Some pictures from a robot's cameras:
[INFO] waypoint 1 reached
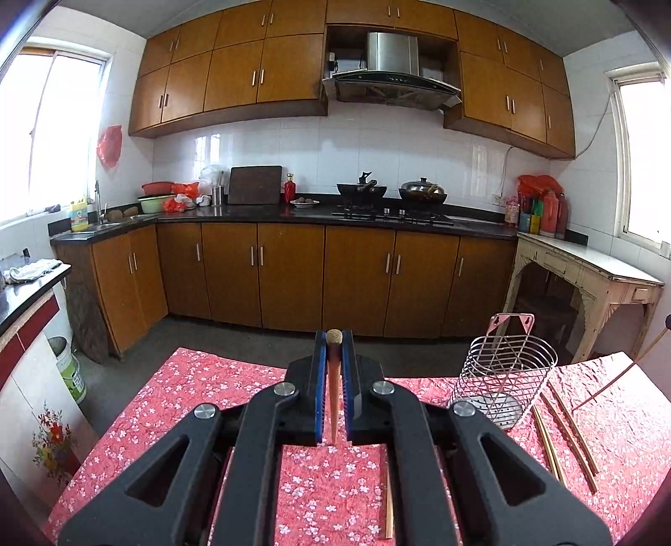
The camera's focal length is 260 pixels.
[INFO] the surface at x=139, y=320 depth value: 4.2 ft
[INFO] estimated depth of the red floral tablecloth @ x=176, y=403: 1.0 ft
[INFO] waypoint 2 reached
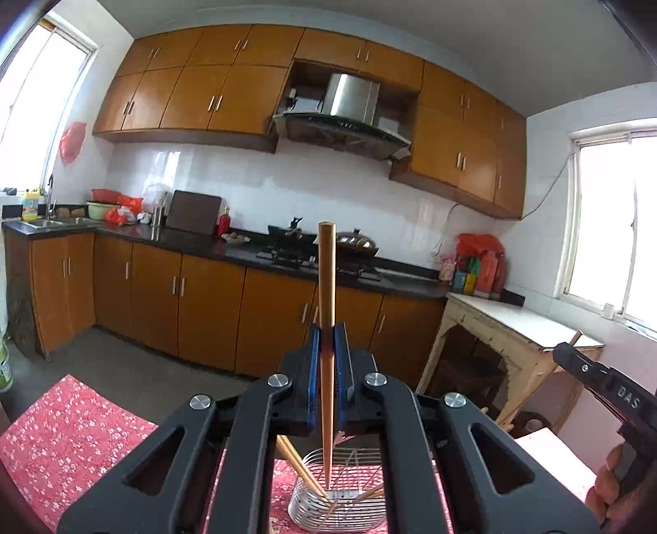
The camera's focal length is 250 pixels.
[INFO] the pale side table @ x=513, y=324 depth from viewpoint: 2.8 ft
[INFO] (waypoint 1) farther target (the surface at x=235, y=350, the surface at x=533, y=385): the surface at x=235, y=350
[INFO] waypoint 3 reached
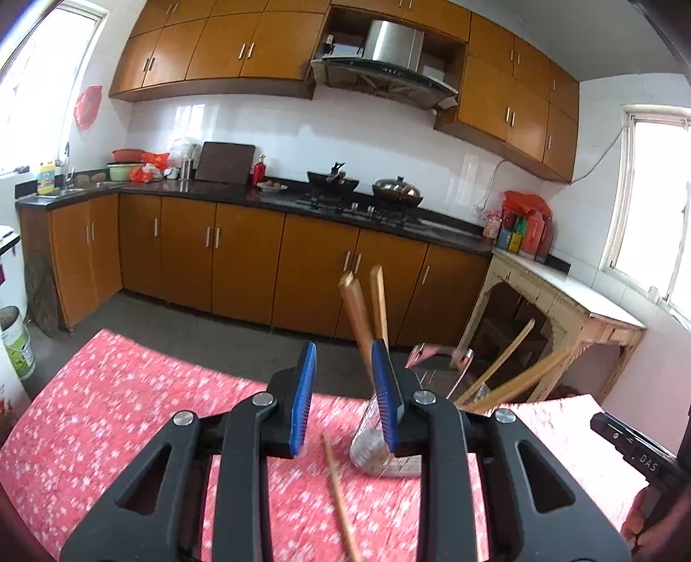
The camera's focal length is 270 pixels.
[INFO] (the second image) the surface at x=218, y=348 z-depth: 4.3 ft
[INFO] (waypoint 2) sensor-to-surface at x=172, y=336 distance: 4.2 ft
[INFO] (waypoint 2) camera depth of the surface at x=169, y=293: 4.0 ft
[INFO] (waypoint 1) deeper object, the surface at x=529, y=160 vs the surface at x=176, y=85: the surface at x=529, y=160
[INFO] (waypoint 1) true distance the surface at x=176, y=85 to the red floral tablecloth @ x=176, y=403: 6.7 ft
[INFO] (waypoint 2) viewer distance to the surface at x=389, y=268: 6.3 ft
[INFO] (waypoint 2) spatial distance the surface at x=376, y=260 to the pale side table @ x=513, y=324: 3.8 ft
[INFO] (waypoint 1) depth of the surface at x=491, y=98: 3.9 ft
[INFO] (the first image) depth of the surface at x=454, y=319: 4.9 ft
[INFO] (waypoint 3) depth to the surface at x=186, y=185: 4.5 ft
